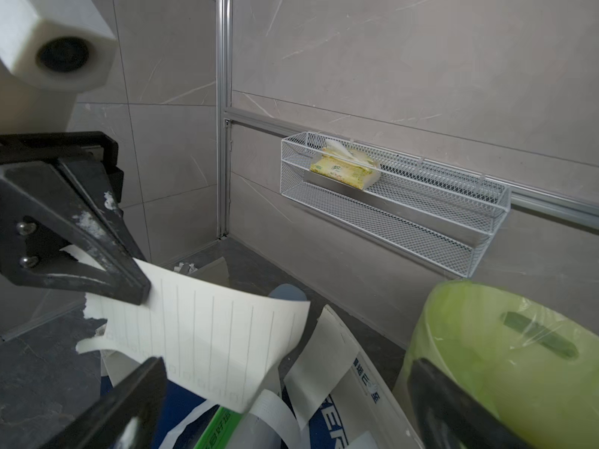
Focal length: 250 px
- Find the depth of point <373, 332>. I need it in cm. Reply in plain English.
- Its depth is about 67.6 centimetres.
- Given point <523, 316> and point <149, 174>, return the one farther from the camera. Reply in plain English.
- That's point <149, 174>.
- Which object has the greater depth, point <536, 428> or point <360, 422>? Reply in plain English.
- Point <536, 428> is further away.
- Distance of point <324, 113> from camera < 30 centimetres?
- No.
